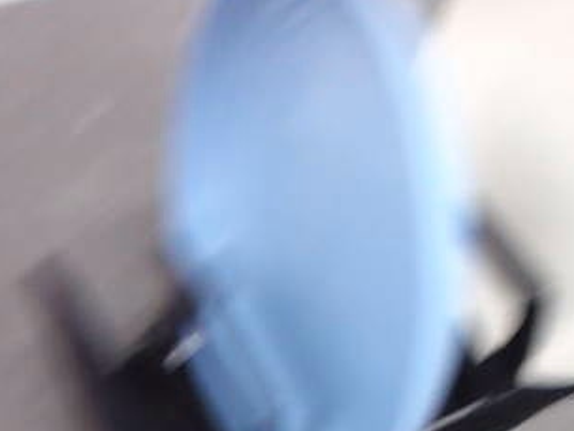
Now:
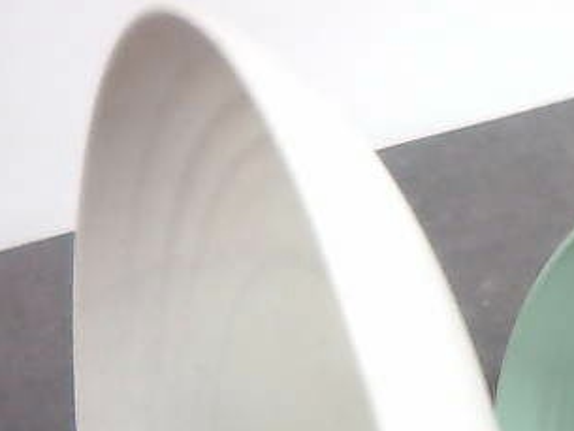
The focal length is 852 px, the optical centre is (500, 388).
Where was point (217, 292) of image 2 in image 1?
out of view
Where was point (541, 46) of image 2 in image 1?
out of view
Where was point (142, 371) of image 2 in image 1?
out of view
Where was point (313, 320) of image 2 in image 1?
out of view
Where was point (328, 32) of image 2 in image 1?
out of view
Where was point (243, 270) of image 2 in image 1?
out of view
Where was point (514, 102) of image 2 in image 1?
out of view
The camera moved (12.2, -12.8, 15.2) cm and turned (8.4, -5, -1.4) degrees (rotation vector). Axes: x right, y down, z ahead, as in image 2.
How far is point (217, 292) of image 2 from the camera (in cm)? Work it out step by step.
Same point in image 1: out of view, so can't triangulate
Estimated depth ≈ 19.1 cm
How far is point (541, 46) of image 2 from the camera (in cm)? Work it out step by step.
Same point in image 1: out of view, so can't triangulate
Estimated depth ≈ 66.9 cm
